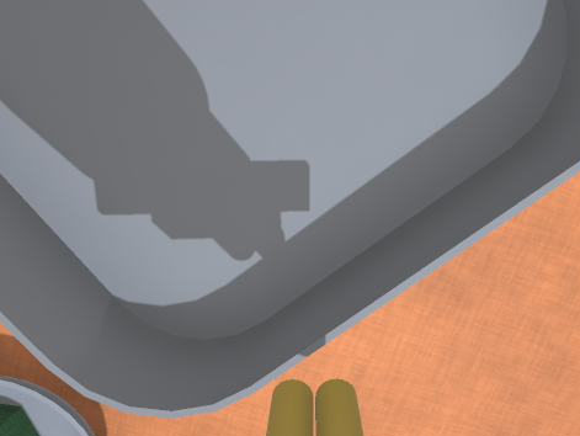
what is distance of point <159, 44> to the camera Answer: about 18.6 cm
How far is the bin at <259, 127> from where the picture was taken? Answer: about 19.2 cm
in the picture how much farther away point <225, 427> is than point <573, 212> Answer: about 3.2 cm
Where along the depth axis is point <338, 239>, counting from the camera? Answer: about 20.1 cm
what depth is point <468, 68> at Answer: about 18.2 cm
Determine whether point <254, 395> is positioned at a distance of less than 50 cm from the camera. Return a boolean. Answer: true
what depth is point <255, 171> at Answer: about 19.6 cm
